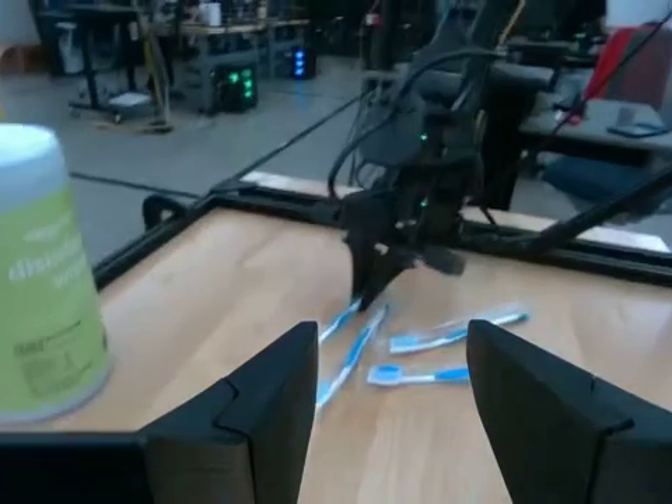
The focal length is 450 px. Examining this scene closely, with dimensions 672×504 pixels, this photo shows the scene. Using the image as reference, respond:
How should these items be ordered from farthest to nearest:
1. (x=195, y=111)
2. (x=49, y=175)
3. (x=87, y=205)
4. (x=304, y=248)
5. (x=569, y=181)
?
1. (x=195, y=111)
2. (x=87, y=205)
3. (x=569, y=181)
4. (x=304, y=248)
5. (x=49, y=175)

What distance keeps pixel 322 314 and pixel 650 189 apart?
1.422ft

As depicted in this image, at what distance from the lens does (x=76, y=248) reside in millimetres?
341

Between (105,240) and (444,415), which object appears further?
(105,240)

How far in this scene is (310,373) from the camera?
0.301 feet

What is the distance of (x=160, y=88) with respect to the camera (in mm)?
4294

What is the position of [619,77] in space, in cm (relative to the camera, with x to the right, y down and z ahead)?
(139.1, -85.5, 217.8)

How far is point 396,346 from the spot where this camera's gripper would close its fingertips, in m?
0.36

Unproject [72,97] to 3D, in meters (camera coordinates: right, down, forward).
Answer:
(-2.677, -1.569, 4.651)

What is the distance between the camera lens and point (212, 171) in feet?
10.58

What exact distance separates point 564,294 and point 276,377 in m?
0.58

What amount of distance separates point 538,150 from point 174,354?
0.99 metres

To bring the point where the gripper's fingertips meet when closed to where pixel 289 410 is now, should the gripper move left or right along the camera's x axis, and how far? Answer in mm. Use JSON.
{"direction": "left", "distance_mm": 21}

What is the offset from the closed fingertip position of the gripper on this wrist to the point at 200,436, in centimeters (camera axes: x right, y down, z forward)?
(-3.0, 0.3, -5.2)

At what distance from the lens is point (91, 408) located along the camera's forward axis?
38.1 centimetres

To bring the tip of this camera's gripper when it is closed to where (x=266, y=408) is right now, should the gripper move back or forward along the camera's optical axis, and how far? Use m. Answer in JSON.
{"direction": "back", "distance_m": 0.044}

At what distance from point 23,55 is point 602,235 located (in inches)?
241.71

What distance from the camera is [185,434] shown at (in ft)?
0.19

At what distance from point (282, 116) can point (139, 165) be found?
179.1 cm

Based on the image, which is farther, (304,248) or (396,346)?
(304,248)

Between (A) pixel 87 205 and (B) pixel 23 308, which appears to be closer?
(B) pixel 23 308

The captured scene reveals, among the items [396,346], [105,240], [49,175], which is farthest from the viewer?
[105,240]

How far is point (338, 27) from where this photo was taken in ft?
18.22

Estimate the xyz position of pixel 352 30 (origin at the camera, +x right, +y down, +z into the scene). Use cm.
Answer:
(20.0, -274.8, 562.2)

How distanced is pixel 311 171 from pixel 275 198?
8.361ft

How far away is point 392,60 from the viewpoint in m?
1.22

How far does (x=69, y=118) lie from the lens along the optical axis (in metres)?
4.19
